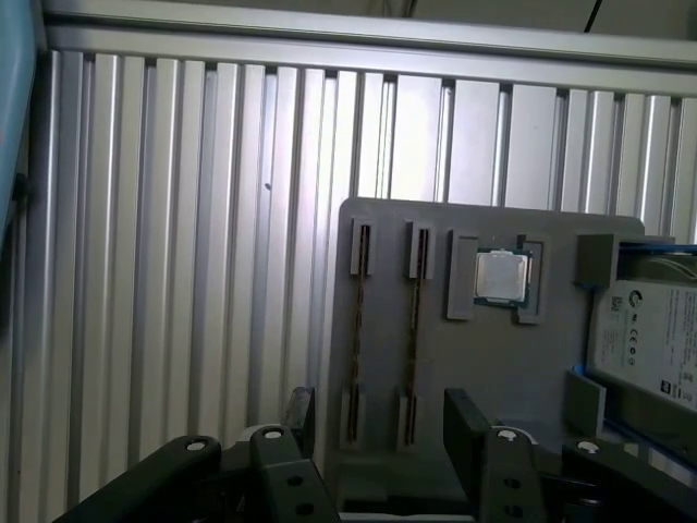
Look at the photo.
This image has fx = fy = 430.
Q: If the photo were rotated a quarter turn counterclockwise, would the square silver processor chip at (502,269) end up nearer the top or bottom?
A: top
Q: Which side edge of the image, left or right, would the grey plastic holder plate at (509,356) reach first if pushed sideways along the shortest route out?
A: right
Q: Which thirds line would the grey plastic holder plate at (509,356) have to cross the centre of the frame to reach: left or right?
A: left
